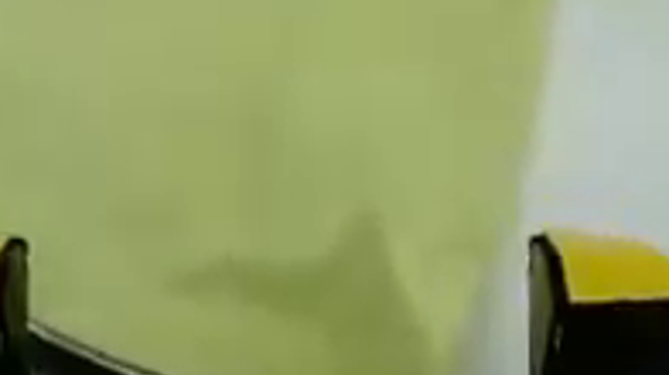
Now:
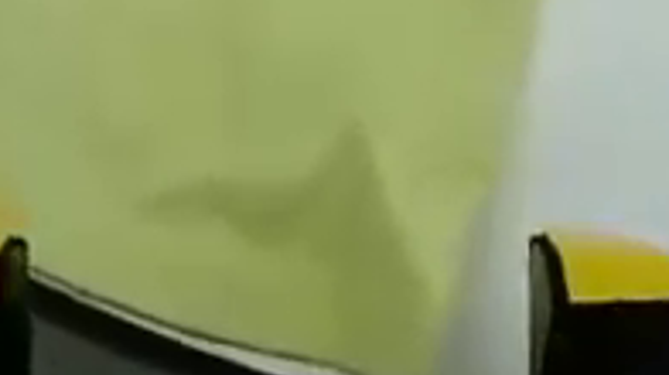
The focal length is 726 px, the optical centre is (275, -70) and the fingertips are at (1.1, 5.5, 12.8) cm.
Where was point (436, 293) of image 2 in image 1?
[443, 361]
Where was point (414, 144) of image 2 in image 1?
[424, 226]
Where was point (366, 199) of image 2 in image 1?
[379, 276]
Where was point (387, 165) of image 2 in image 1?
[398, 245]
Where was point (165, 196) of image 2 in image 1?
[185, 273]
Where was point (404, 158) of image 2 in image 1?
[414, 238]
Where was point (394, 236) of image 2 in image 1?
[404, 311]
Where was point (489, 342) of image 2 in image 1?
out of view
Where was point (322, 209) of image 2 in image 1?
[336, 286]
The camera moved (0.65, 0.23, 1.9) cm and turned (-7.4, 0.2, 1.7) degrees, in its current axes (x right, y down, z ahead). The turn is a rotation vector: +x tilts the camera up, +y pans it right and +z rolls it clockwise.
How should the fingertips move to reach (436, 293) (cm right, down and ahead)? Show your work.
In image 1: (443, 361)
Lens distortion: too large to triangulate
Estimated depth ≈ 14.2 cm
Right of the camera ≈ 3.5 cm
Down from the camera ≈ 8.0 cm
Offset = (right, down, depth) − fingertips = (3.5, 8.0, 14.2) − (1.1, 5.5, 12.8) = (2.4, 2.5, 1.4) cm
Between the fingers? no
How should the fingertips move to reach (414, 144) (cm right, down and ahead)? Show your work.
In image 1: (424, 226)
Lens distortion: too large to triangulate
Estimated depth ≈ 16.5 cm
Right of the camera ≈ 3.3 cm
Down from the camera ≈ 5.1 cm
Offset = (right, down, depth) − fingertips = (3.3, 5.1, 16.5) − (1.1, 5.5, 12.8) = (2.2, -0.4, 3.7) cm
Between the fingers? no
